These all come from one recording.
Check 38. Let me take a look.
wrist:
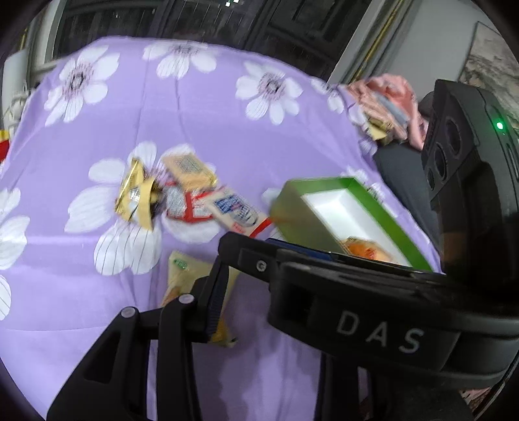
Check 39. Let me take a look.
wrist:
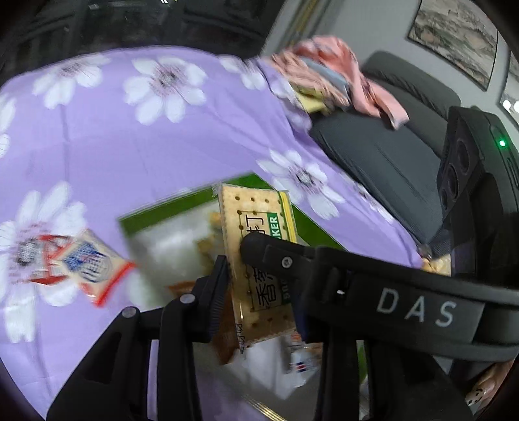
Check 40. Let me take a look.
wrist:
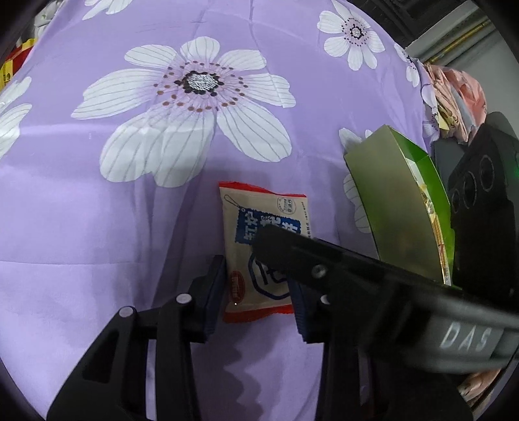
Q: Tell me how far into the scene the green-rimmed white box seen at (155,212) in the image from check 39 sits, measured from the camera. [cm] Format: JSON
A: {"answer_cm": 18.5}
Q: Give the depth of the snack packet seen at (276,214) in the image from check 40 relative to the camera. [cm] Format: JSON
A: {"answer_cm": 13.5}
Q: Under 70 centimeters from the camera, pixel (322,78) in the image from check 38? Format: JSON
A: {"answer": false}
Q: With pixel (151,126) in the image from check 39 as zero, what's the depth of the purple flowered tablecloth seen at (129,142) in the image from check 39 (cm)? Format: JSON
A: {"answer_cm": -5.2}
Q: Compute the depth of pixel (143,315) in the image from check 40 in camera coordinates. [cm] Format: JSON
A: {"answer_cm": 6.6}
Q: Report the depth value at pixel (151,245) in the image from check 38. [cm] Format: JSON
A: {"answer_cm": 19.7}
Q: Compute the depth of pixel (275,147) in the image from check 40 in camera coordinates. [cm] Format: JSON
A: {"answer_cm": 17.3}
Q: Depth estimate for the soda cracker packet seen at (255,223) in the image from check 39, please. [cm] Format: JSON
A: {"answer_cm": 12.5}
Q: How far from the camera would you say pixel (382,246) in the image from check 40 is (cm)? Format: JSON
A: {"answer_cm": 17.8}
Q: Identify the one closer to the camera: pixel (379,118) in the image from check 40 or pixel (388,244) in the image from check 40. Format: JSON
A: {"answer": "pixel (388,244) in the image from check 40"}
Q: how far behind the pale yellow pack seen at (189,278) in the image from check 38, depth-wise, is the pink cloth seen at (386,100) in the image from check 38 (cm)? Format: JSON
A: {"answer_cm": 47.2}
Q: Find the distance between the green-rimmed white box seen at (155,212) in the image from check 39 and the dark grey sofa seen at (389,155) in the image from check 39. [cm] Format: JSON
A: {"answer_cm": 73.3}
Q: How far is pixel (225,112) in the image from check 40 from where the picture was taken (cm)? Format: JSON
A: {"answer_cm": 16.3}
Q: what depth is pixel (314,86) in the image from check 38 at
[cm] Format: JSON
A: {"answer_cm": 59.7}
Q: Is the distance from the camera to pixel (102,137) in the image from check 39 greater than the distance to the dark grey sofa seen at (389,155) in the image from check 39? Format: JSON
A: {"answer": false}
